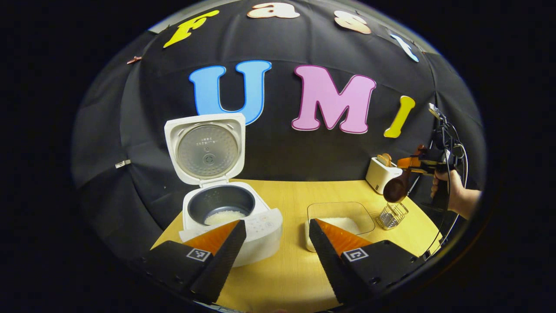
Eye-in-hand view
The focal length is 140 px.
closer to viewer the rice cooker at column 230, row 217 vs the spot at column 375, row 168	rice cooker at column 230, row 217
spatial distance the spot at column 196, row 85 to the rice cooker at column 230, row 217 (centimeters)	58.9
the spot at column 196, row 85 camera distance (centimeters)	41.5
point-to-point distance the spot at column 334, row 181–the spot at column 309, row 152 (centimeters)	28.3
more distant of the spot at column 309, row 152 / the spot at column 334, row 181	spot at column 334, row 181
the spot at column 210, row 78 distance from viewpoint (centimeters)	40.7
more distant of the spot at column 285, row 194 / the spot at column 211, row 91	spot at column 285, row 194
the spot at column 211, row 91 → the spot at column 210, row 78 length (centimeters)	6.2
